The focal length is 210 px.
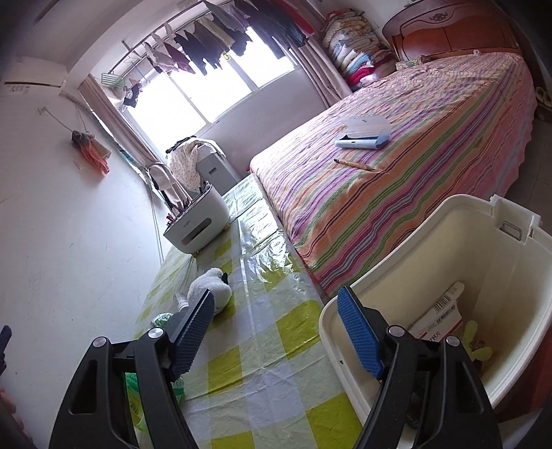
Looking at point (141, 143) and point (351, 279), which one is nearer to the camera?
point (351, 279)

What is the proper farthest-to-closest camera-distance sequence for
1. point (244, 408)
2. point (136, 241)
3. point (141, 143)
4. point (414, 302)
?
point (141, 143), point (136, 241), point (414, 302), point (244, 408)

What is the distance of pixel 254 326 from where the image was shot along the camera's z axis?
24.3cm

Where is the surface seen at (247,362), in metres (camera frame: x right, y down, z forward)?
(-0.032, 0.140, 0.203)

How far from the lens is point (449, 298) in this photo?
219 mm

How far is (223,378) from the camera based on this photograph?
0.654 ft

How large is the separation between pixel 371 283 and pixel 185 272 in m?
0.528

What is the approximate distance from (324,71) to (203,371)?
3.059 metres

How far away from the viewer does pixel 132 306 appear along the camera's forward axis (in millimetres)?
774

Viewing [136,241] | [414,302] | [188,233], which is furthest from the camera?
[136,241]

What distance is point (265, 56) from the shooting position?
215.3cm

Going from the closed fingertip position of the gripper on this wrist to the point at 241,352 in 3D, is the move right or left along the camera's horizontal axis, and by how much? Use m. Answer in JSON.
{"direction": "left", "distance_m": 0.042}

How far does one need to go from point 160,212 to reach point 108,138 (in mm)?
864

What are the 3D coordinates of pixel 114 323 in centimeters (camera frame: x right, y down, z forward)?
(-66.2, 36.3, 62.6)

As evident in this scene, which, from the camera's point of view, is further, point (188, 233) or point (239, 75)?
point (239, 75)

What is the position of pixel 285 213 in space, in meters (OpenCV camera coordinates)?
(0.022, -0.049, 0.485)

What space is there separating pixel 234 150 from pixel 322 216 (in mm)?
2567

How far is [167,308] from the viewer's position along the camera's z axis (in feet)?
1.514

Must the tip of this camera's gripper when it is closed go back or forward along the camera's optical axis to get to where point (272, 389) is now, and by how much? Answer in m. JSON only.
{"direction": "forward", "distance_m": 0.029}

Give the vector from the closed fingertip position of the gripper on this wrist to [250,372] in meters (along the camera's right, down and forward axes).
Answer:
(-0.028, 0.108, 0.059)

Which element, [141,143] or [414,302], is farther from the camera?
[141,143]

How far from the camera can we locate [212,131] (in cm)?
243.6

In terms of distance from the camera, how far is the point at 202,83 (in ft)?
7.116

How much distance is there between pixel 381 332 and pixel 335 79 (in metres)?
2.978

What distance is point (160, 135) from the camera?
2.275 metres

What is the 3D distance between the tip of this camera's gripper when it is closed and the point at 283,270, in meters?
0.165

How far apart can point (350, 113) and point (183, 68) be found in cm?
213.0
